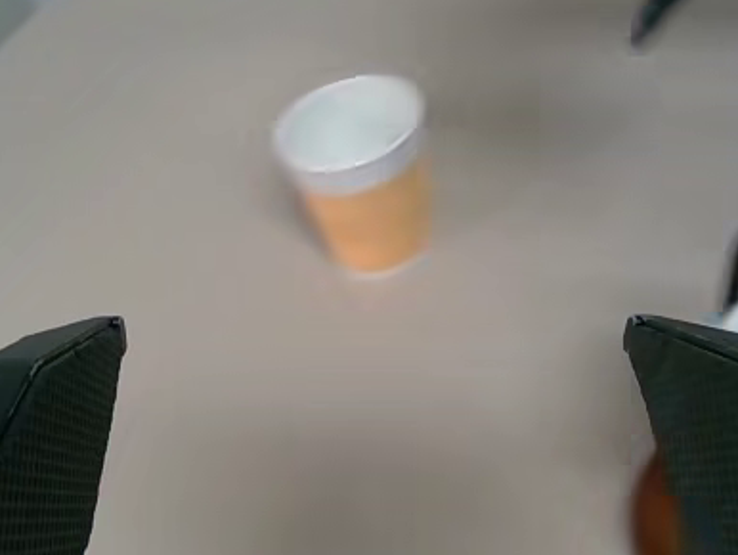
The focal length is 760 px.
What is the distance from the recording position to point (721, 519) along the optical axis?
0.085m

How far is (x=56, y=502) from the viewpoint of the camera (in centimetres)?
7.4

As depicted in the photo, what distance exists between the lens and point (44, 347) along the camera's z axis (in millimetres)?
80

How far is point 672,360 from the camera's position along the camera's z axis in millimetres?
97

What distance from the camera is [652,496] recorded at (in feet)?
0.912

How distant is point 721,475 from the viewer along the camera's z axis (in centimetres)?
8.5

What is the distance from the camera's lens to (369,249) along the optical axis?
0.374 meters

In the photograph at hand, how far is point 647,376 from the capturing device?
4.11 inches

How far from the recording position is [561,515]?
28.1 cm
